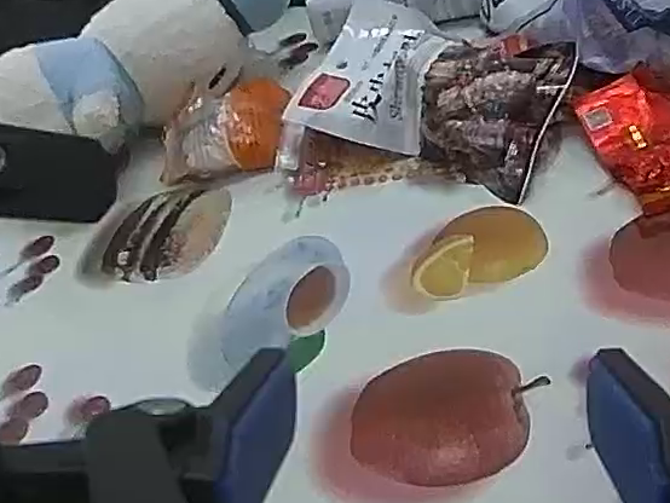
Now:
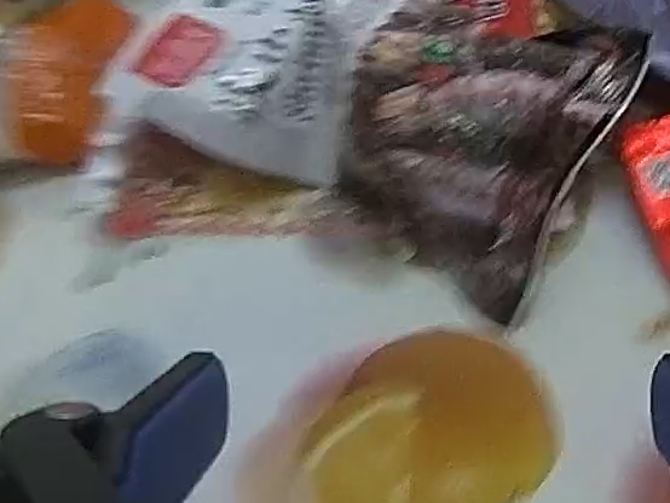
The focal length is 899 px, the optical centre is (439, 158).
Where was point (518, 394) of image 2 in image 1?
[525, 228]
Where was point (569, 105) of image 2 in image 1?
[538, 86]
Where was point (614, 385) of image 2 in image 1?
[576, 218]
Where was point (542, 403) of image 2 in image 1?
[537, 230]
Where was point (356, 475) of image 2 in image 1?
[443, 271]
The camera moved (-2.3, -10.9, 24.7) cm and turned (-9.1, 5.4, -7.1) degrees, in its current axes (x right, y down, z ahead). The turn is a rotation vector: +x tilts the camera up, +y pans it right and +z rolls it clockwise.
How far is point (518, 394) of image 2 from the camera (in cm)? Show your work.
Same point in image 1: (525, 228)
Lens distortion: too large to triangulate
Depth by eye ≈ 26.2 cm
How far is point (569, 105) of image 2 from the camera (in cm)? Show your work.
Same point in image 1: (538, 86)
Lens distortion: small
Without the rotation = (538, 86) rotated by (9.1, -5.4, 7.1) degrees = (472, -52)
Parallax in y = -52 - 105 = -157 px
Pixels from centre = -52 - 158 = -210 px
Depth = (focal length * move down - pixels from centre * move ahead) / parallax = (899 * (-10.9) - (-210) * 24.7) / (-157) = (-9799.1 - (-5187)) / (-157) = -4612.1 / (-157) = 29.4 cm
